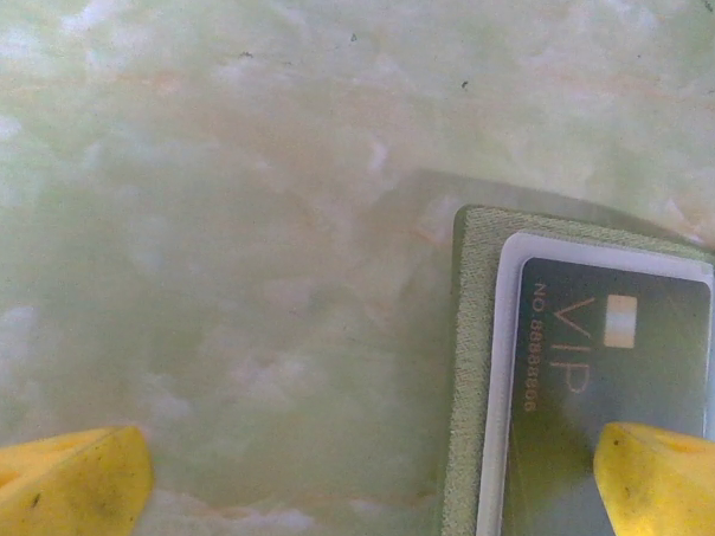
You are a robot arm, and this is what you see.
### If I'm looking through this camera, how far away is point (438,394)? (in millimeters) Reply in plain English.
The distance from the camera to point (438,394) is 106mm.

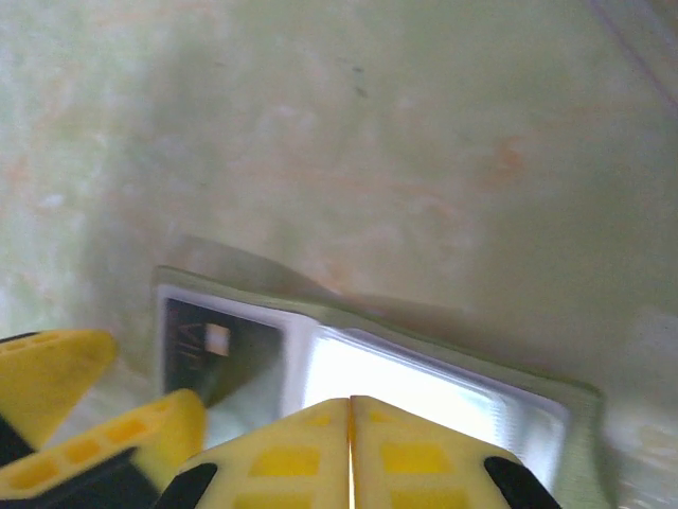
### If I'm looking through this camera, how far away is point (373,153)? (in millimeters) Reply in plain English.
The distance from the camera to point (373,153) is 130mm.

